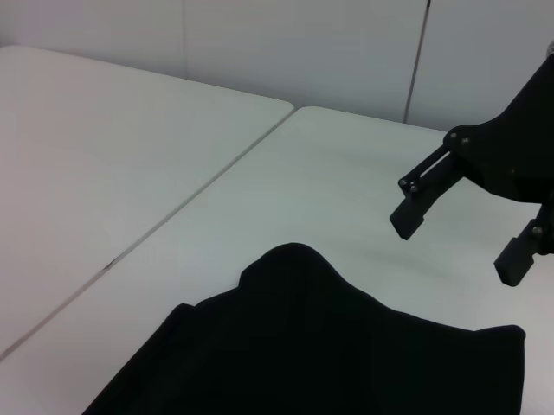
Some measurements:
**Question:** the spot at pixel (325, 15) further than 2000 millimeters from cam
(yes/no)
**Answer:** no

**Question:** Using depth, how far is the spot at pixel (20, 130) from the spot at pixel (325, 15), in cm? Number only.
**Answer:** 45.5

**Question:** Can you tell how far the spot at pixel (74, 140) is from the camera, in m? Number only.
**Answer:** 0.666

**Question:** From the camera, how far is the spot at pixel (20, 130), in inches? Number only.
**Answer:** 26.8

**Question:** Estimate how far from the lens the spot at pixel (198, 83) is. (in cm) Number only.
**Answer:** 88.6

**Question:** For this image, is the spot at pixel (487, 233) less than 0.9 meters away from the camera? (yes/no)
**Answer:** yes

